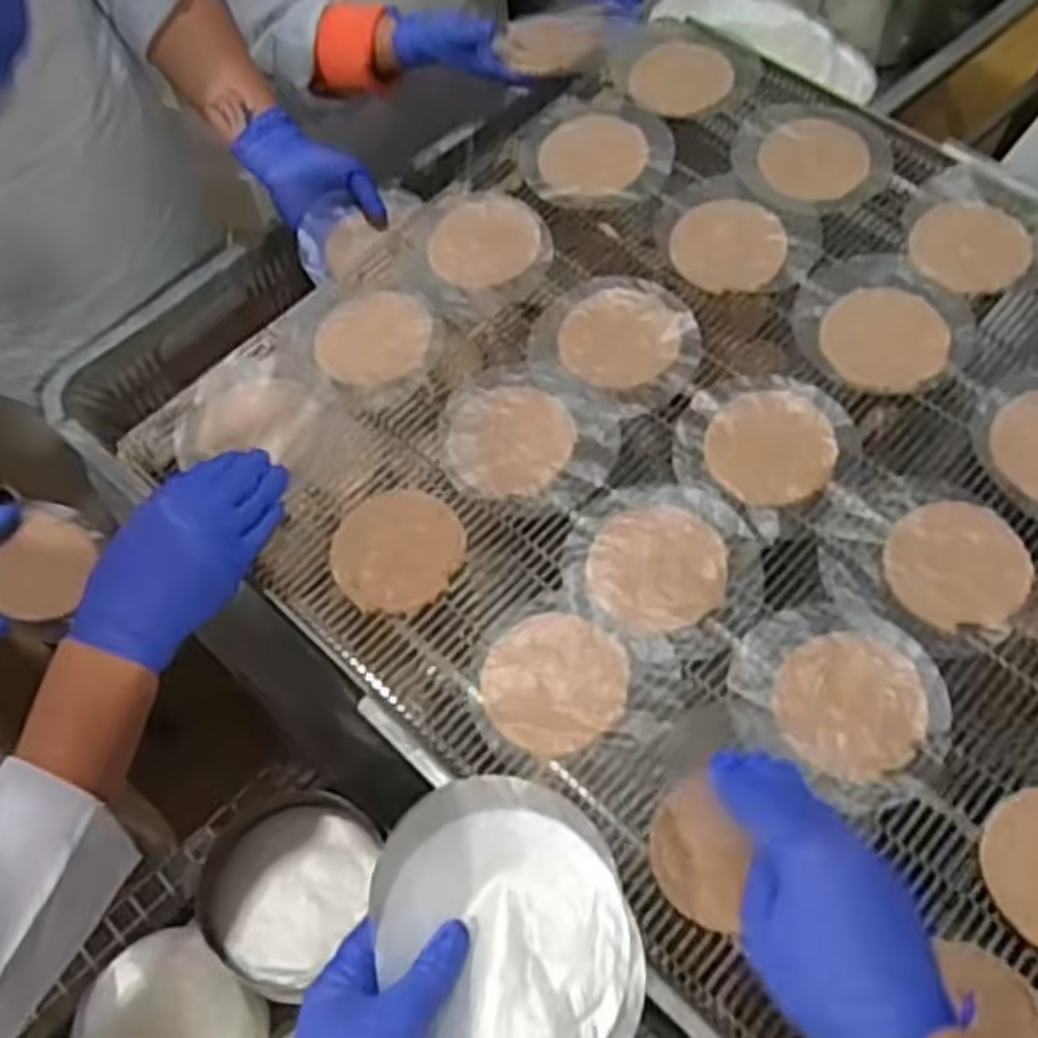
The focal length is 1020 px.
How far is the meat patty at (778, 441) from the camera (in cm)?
67.7
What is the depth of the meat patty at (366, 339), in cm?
74.5
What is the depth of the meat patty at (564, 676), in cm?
60.4
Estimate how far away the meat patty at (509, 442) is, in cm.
69.0
